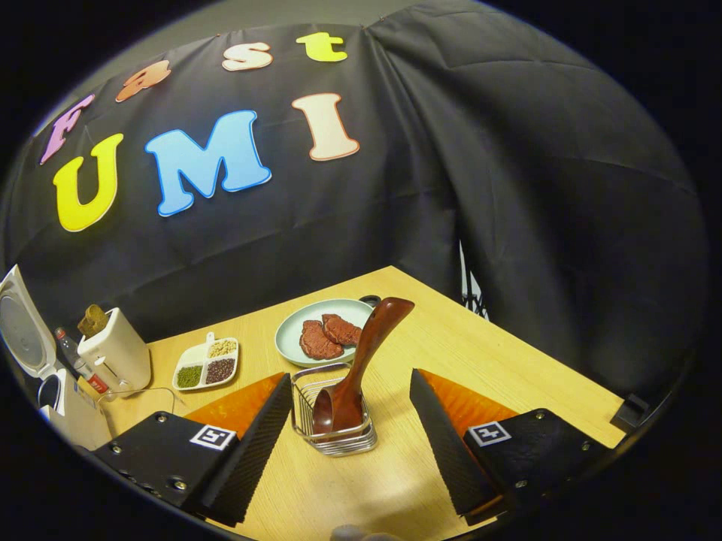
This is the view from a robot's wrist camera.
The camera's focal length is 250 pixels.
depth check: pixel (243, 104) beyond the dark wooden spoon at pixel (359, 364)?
yes
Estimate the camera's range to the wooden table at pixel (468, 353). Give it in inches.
approximately 13 in
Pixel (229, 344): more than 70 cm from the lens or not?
no
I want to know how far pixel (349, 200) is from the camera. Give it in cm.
approximately 71 cm
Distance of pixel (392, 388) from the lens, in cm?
approximately 30 cm
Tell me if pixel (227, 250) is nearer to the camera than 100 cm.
yes
